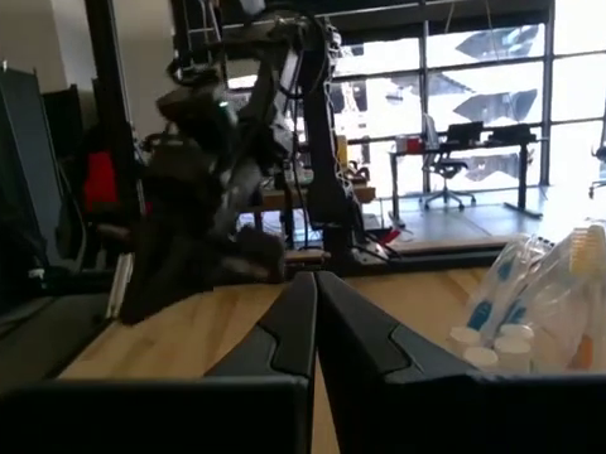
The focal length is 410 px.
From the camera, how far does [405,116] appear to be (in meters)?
4.173

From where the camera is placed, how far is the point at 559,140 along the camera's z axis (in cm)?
410.2

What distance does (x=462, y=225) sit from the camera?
3533mm

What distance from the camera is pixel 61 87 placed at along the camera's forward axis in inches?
129.71

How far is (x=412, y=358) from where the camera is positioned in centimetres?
6.4

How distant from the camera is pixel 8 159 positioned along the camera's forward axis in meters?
2.655

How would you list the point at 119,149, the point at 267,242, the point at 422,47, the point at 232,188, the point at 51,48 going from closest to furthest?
the point at 267,242 → the point at 232,188 → the point at 119,149 → the point at 51,48 → the point at 422,47

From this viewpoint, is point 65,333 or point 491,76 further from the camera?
point 491,76

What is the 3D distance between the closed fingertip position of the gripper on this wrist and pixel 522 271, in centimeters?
21.2

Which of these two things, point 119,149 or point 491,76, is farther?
point 491,76

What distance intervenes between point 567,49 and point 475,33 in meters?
0.855

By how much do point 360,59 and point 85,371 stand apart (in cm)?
415.3

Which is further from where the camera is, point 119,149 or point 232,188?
point 119,149

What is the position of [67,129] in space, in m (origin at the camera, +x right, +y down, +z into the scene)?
(-1.987, -0.826, 3.328)

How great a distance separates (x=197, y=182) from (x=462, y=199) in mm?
4124

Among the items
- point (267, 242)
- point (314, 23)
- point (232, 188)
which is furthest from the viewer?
point (314, 23)

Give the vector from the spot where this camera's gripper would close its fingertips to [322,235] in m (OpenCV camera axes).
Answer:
(0.029, -0.003, 0.623)

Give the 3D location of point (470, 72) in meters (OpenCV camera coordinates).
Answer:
(1.638, -1.519, 4.073)

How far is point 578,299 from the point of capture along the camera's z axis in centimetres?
27.6

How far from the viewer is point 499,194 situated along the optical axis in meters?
4.055

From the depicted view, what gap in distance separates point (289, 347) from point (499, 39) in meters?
4.701

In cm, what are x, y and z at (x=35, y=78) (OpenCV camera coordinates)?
(-208.1, -115.6, 304.7)

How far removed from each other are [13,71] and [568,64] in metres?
4.767

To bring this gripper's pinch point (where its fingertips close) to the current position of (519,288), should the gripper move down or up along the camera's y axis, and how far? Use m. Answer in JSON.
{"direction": "down", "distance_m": 0.024}

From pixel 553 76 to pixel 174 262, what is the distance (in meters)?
4.686

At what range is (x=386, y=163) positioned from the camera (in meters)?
4.133

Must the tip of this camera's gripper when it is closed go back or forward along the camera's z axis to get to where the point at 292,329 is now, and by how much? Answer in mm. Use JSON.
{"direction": "back", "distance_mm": 38}
